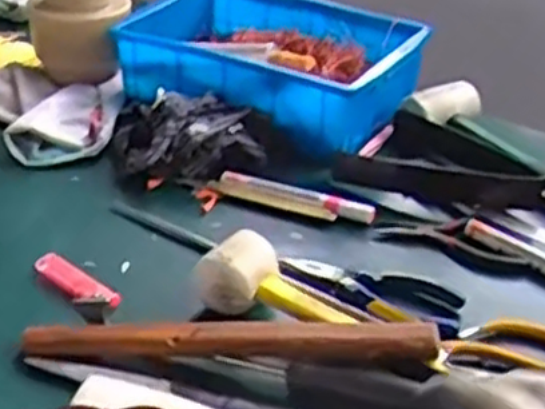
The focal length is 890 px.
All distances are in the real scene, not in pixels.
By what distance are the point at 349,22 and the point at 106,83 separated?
282 mm

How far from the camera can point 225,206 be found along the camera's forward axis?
795 mm

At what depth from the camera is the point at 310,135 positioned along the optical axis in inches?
33.59

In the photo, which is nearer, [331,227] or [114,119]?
[331,227]

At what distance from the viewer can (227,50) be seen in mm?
897

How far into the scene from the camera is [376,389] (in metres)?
0.584

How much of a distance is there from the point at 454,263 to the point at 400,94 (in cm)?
24.4

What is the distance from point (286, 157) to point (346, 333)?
29.2 cm

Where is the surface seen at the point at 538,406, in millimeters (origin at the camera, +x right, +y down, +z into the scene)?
(130, 99, 445)

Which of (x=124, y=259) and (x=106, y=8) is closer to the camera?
(x=124, y=259)

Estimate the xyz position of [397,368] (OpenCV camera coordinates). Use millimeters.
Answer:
(81, 107, 591)

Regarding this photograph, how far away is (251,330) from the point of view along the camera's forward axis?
0.610m

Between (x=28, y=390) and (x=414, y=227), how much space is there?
14.34 inches

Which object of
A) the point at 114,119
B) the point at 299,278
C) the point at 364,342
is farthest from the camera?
the point at 114,119

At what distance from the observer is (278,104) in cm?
87.2

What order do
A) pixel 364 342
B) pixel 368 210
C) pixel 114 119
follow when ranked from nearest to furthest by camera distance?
pixel 364 342
pixel 368 210
pixel 114 119

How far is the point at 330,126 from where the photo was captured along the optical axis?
84.8 centimetres

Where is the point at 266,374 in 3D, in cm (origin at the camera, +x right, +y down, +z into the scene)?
(-0.4, 11.5, 60.4)

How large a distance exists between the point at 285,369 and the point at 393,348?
74mm

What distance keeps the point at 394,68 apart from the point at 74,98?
13.07 inches

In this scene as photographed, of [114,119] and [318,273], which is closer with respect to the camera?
[318,273]

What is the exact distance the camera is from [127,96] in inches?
37.40

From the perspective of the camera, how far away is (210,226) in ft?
2.524
